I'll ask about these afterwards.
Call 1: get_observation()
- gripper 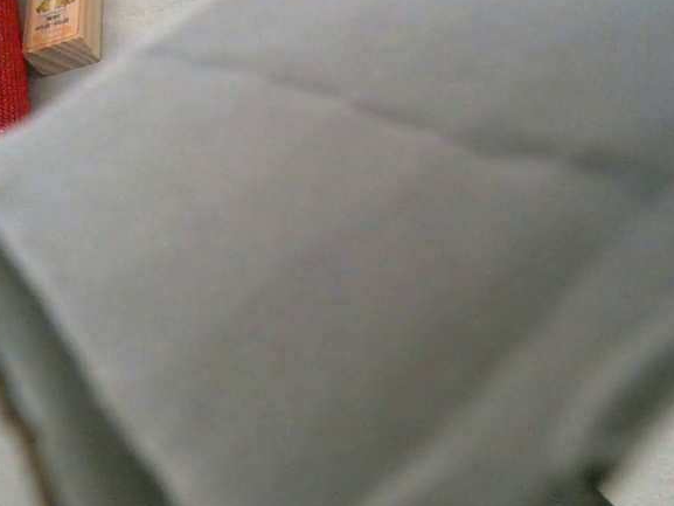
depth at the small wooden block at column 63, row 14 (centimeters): 20.9
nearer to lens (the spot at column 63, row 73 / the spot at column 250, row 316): spot at column 250, row 316
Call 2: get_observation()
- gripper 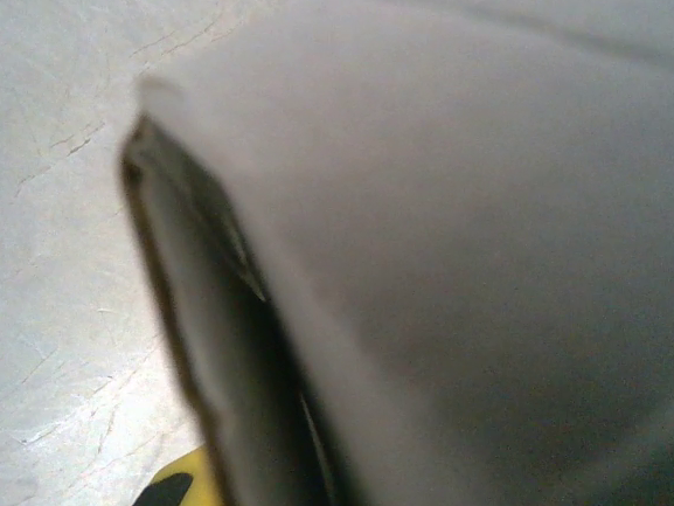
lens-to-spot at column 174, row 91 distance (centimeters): 18.2
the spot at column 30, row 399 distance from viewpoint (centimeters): 17.6
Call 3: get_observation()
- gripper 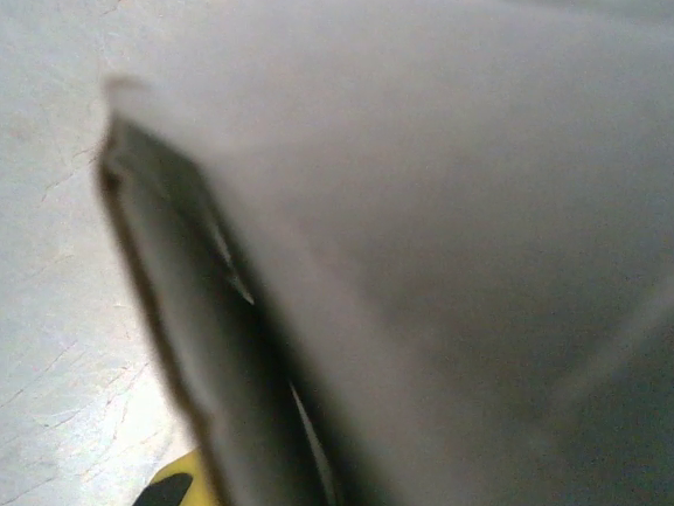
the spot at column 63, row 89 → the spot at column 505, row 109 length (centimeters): 18.8
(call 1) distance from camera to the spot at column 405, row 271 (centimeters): 14.7
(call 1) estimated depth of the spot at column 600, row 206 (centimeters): 14.6
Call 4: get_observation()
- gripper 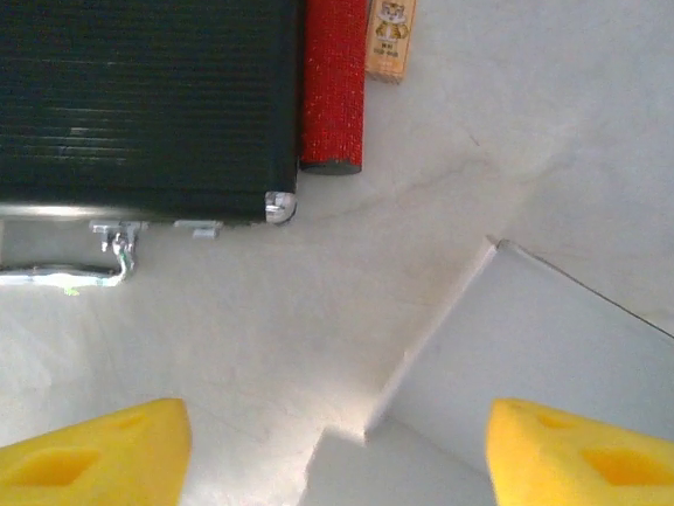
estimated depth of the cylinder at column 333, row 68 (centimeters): 26.7
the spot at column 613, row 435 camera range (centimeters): 7.3
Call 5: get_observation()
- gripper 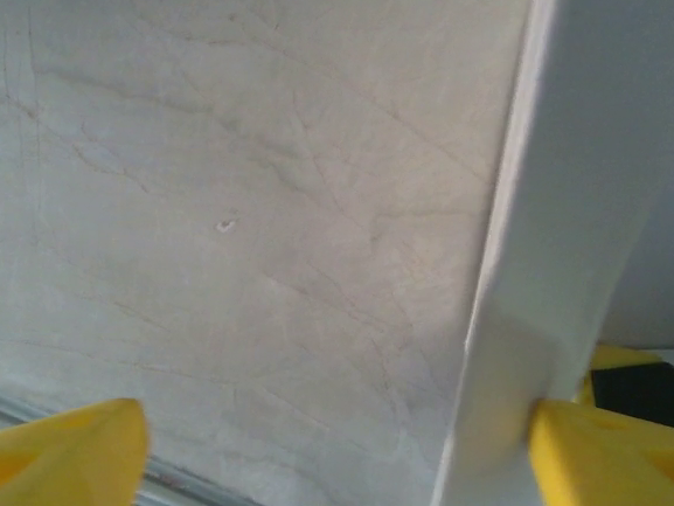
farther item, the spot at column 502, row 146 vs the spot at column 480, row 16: spot at column 502, row 146
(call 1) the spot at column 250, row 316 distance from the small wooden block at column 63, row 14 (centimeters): 17.4
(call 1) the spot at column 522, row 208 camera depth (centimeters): 15.0
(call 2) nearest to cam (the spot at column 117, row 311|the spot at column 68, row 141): spot at column 68, row 141
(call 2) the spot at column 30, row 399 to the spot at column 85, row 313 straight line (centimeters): 3.8
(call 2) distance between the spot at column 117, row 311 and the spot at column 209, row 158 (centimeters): 7.4
